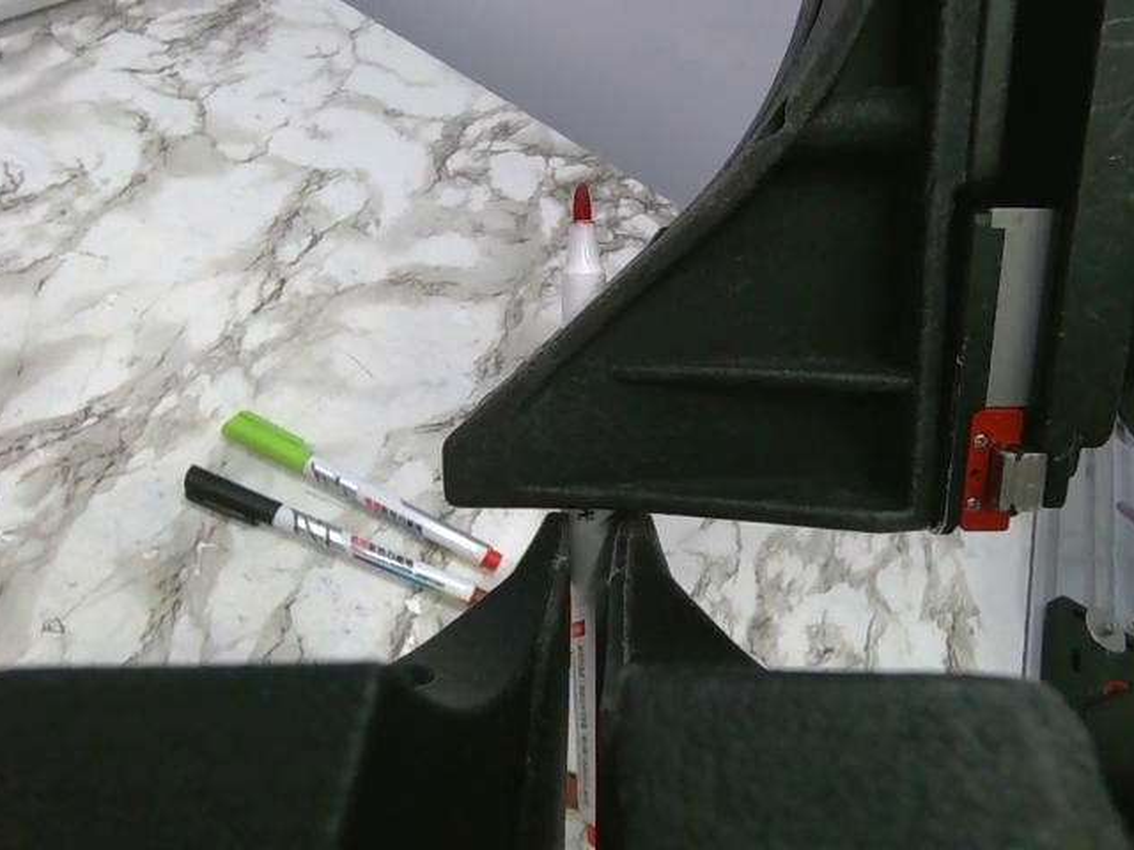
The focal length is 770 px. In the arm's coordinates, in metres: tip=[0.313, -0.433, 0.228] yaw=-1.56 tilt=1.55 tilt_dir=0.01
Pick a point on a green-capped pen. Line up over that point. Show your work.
Green-capped pen: pixel (248, 429)
Where the gripper would land: (597, 529)
Offset right in the picture ≈ -0.106 m
Offset up in the picture ≈ 0.143 m
Picture right, in the arm's axes = (cos(yaw), sin(yaw)) = (cos(-1.56), sin(-1.56)) = (0.011, -1.000)
Picture up, in the arm's axes = (-sin(yaw), cos(yaw)) = (1.000, 0.011)
Move = offset right × picture right + offset up × picture up = -0.106 × (0.011, -1.000) + 0.143 × (1.000, 0.011) = (0.142, 0.108) m
Goal = tip + move = (0.313, -0.433) + (0.142, 0.108) = (0.455, -0.325) m
Distance to move = √(0.142² + 0.108²) = 0.178 m
Lined up already (within 0.02 m)? 0.178 ≥ 0.02, so no
